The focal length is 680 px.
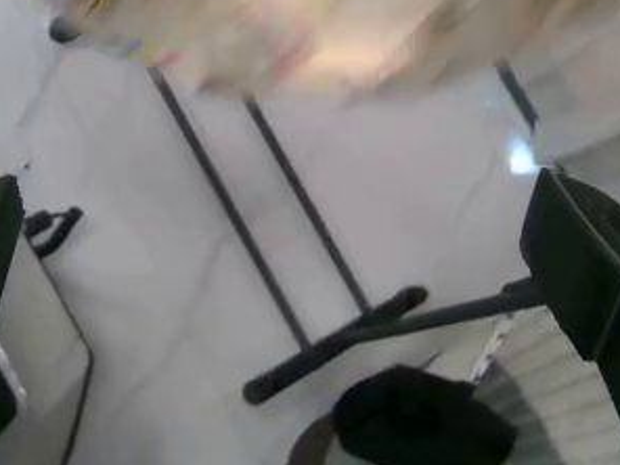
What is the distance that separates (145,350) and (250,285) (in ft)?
0.720

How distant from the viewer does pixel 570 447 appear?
3.205 feet

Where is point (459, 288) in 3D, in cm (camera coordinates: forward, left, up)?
(140.7, -29.1, -11.0)

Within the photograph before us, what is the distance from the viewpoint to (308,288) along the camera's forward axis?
4.118 feet

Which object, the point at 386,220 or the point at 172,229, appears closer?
the point at 172,229

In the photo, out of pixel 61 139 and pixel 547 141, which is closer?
pixel 61 139

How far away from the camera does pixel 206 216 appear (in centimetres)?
119.9

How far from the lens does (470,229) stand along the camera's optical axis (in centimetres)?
145.7

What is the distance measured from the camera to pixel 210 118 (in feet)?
4.101

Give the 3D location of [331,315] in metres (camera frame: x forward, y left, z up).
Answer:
(1.262, -0.034, -0.151)

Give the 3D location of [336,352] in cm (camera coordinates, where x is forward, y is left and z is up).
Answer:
(120.5, -4.0, -20.9)

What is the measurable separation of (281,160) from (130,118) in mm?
294

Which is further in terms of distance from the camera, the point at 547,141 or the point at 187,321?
the point at 547,141

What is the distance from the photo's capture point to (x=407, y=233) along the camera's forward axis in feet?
4.542

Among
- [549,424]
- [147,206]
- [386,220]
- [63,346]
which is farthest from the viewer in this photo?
[386,220]

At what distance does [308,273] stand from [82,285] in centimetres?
41.1

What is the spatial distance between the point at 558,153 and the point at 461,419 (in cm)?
93.0

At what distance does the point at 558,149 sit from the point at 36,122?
1060 millimetres

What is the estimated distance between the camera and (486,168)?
4.978 ft

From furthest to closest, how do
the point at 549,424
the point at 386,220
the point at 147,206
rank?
1. the point at 386,220
2. the point at 147,206
3. the point at 549,424

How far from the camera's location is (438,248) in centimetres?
141.0

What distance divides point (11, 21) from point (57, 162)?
0.882 ft

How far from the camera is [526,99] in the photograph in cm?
157.1
